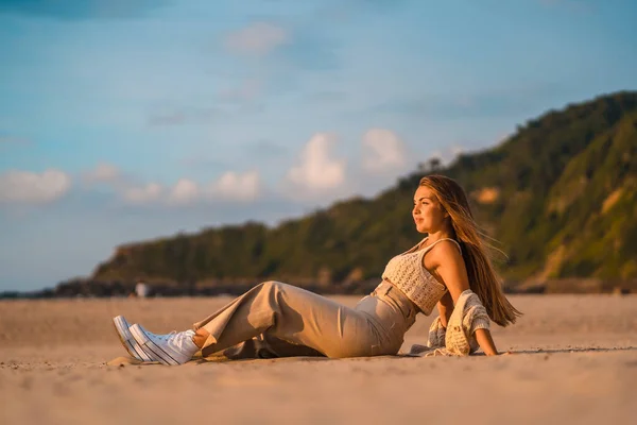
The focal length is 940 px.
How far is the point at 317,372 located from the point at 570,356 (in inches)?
70.4

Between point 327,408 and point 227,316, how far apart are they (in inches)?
88.4

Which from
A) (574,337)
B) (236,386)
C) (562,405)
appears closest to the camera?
(562,405)

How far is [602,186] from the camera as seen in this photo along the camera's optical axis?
1981 inches

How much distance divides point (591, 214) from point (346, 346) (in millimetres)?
44789

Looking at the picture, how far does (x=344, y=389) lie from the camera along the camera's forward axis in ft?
17.0

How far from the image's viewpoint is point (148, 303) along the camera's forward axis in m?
27.9

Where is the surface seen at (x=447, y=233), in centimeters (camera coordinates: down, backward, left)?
(16, -722, -99)

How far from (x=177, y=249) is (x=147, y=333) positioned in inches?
2384

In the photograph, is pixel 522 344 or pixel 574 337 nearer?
pixel 522 344

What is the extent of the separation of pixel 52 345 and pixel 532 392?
11.9 metres

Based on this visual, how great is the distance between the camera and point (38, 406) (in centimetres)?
500

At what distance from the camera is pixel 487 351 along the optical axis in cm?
670

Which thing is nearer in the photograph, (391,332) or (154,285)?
(391,332)

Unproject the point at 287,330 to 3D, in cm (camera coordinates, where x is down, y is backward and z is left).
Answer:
(88, -697, 23)

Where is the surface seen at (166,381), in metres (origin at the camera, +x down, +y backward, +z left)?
(1.01, -5.60, 0.91)

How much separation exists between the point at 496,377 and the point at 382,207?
59.7 meters

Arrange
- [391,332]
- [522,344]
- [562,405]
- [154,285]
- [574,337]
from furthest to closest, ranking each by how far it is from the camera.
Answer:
1. [154,285]
2. [574,337]
3. [522,344]
4. [391,332]
5. [562,405]

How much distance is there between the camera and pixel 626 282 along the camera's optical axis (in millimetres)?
33312

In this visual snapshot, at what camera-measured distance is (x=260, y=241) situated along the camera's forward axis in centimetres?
6669

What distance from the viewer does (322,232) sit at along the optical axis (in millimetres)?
64500

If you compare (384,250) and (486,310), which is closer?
(486,310)

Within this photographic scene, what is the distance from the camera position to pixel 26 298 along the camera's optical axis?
127ft
